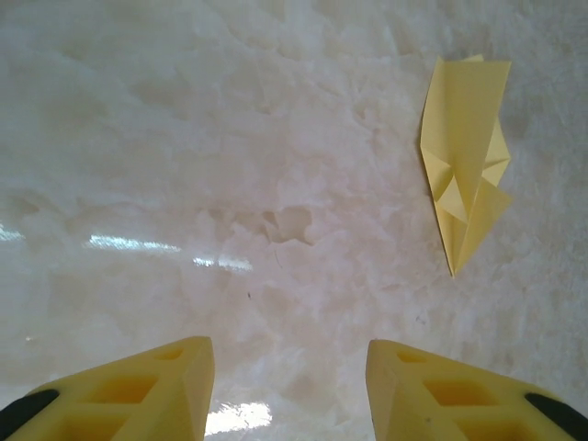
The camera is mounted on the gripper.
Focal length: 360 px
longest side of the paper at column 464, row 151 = 0.18 m
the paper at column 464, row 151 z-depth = 0.31 m
